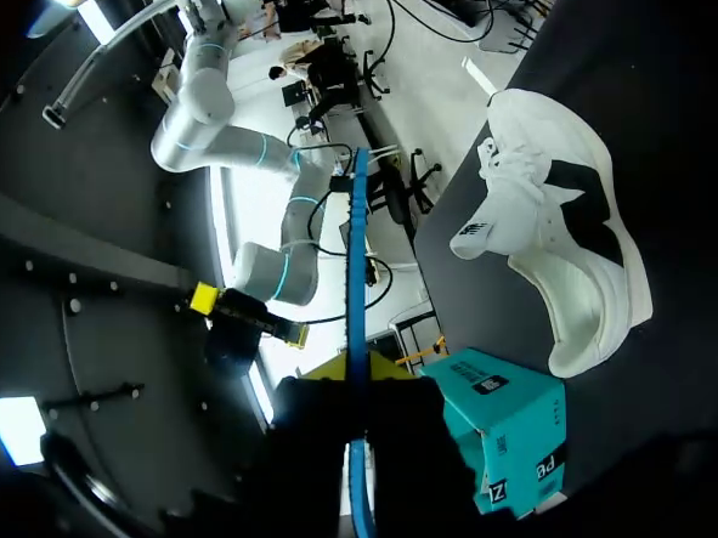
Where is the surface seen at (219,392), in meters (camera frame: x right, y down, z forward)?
(-1.892, 1.707, 2.820)

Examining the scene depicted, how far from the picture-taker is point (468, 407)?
34.2 cm

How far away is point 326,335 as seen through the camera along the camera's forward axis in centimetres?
308.8

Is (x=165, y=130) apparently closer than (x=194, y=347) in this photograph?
Yes

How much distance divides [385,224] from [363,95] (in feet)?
6.667

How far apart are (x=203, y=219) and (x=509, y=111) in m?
3.725

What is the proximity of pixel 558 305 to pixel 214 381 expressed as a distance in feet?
12.219

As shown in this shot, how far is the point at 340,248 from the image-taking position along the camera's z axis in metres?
3.228

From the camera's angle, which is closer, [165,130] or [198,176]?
[165,130]

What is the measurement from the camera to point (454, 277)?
0.641 m

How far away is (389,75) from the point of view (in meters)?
2.140

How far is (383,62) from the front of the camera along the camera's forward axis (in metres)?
2.084

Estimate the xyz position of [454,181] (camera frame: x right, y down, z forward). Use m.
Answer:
(0.196, -0.177, 0.475)

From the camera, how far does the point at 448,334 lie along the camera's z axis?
820mm

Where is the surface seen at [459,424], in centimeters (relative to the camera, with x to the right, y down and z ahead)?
(30.2, 46.6, 62.0)

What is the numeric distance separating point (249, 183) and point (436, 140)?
8.720 feet

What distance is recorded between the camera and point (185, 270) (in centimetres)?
271.9

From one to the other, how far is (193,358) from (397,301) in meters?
2.853

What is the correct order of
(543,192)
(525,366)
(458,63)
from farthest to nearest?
(458,63), (525,366), (543,192)

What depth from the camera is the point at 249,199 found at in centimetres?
330.3

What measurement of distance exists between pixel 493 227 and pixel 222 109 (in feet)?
1.443

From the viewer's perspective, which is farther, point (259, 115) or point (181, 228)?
point (259, 115)

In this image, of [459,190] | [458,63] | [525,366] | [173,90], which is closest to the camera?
[525,366]
